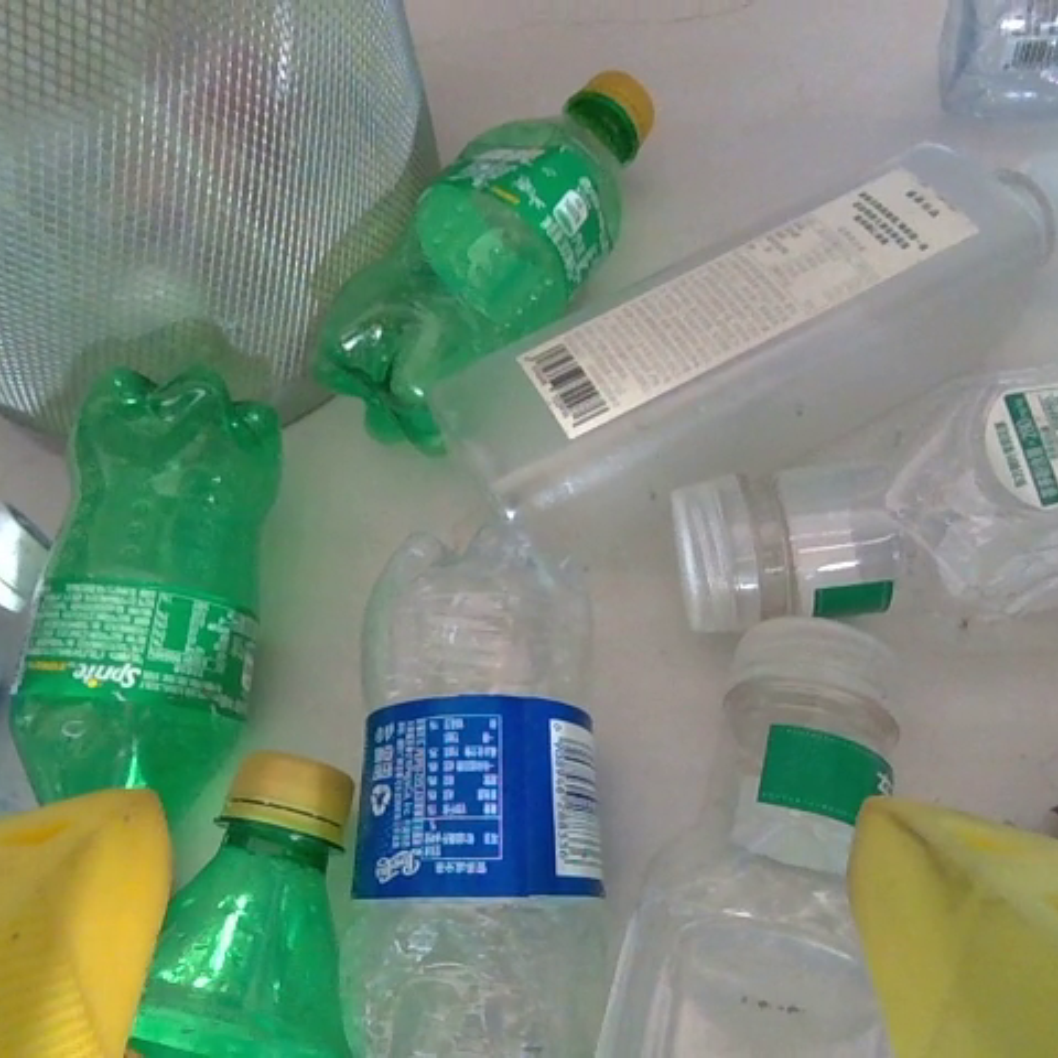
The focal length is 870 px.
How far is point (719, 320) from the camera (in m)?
0.232
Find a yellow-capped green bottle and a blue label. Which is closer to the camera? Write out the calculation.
Yellow-capped green bottle: at (514, 221), depth: about 27.1 cm
Blue label: at (481, 805), depth: about 18.0 cm
Depths: 18.0 < 27.1
Closer to the camera: blue label
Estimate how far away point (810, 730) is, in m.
0.189
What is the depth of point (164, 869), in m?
0.094
